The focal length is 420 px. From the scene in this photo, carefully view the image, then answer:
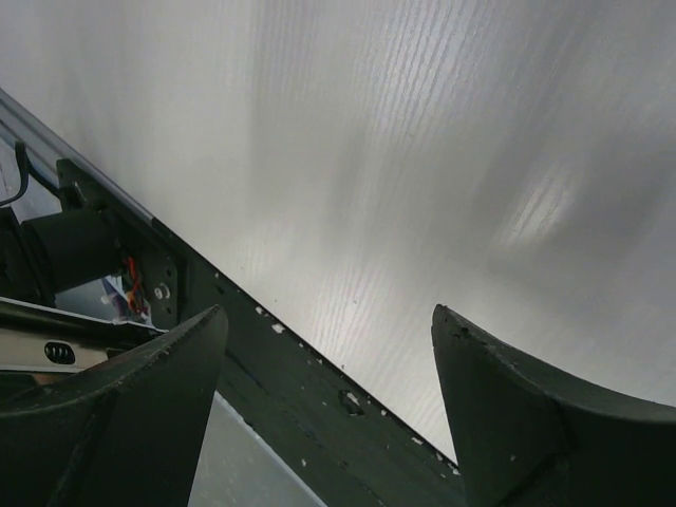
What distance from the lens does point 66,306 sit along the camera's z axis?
55.3cm

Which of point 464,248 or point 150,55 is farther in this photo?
point 150,55

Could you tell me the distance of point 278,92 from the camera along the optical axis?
20.2cm

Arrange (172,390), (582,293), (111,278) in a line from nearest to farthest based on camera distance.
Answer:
(172,390)
(582,293)
(111,278)

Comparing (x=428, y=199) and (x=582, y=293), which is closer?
(x=582, y=293)

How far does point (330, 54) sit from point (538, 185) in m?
0.102

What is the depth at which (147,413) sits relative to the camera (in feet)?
0.280

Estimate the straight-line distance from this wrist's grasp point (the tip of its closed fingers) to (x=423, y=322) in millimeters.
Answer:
63

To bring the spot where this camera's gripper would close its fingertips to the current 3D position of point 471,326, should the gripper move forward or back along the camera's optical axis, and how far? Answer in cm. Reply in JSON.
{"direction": "back", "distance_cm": 2.9}

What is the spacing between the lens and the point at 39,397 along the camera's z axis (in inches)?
2.66

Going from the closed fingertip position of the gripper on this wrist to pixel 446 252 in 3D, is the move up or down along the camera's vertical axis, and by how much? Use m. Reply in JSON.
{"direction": "up", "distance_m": 0.022}

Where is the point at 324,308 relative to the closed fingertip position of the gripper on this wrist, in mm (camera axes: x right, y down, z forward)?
(-4, 9, 85)

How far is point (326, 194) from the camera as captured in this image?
0.204m

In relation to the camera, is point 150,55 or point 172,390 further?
point 150,55

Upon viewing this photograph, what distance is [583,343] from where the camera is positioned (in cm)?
15.0

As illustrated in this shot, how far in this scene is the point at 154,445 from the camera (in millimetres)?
89

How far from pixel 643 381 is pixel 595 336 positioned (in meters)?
0.021

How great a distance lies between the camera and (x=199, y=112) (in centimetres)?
24.6

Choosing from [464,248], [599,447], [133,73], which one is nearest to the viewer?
[599,447]

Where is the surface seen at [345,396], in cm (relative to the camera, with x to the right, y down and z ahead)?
(0.5, 8.3, 24.6)

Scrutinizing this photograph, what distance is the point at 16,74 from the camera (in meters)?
0.408

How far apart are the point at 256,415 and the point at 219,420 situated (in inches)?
2.62

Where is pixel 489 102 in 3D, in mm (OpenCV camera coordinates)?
(53, -54, 143)

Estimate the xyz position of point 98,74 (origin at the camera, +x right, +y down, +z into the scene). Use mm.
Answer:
(-179, -137, 307)

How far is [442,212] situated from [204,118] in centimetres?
15.7

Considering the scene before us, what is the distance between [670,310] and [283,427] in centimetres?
24.4

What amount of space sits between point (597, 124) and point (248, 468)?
358 millimetres
